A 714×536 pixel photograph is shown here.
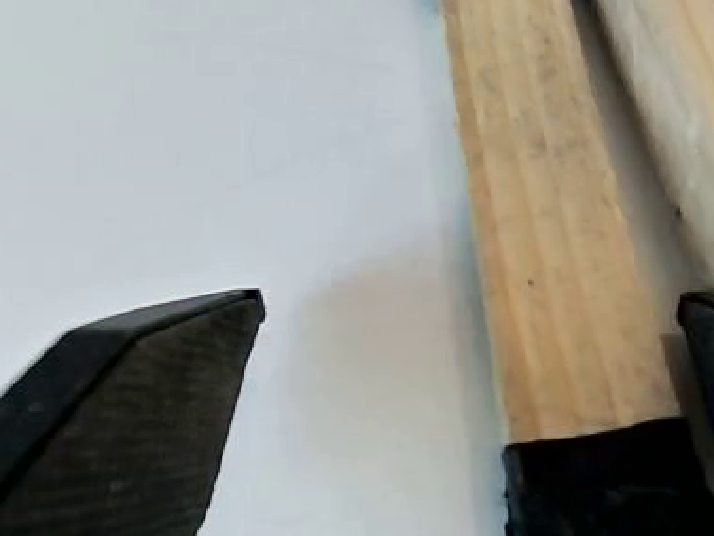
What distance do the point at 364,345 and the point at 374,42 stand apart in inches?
2.79

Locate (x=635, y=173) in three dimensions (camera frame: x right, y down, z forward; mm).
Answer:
(58, -20, 113)

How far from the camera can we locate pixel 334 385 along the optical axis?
0.102m

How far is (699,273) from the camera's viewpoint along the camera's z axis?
0.317ft

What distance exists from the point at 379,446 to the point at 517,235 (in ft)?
0.138

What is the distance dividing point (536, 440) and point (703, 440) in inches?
1.11

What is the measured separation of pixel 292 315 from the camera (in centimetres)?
10.9

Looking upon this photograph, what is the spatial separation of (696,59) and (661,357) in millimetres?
52

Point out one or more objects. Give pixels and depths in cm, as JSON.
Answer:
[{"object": "short bar", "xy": [559, 266], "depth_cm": 8.9}]

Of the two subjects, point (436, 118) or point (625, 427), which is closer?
point (625, 427)

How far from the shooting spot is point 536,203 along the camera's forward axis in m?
0.094

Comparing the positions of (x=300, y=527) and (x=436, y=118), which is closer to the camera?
(x=300, y=527)

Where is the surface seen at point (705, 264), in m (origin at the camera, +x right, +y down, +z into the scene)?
(0.061, -0.001, 0.093)

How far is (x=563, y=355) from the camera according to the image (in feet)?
0.270

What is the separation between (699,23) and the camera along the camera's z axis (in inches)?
3.62

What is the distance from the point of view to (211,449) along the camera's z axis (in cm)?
8.5

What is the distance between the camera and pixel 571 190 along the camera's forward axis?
3.62 inches
